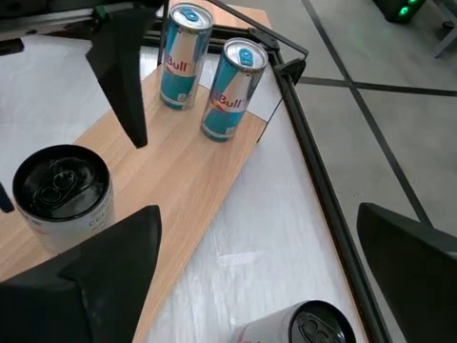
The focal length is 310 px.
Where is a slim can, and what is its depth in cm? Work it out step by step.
Position in the image: (191, 20)
Endpoints: (165, 52), (203, 60)
Size in the image = sqrt((203 - 165)**2 + (60 - 52)**2) = 39 px
Real size ~ 4.8 cm
Distance = focal length * real size / size in the image = 310 * 4.8 / 39 = 38.2 cm
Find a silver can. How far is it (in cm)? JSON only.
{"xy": [62, 182], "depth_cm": 18.8}
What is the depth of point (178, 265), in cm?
33.3
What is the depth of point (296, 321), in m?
0.231
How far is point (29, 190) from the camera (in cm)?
18.1
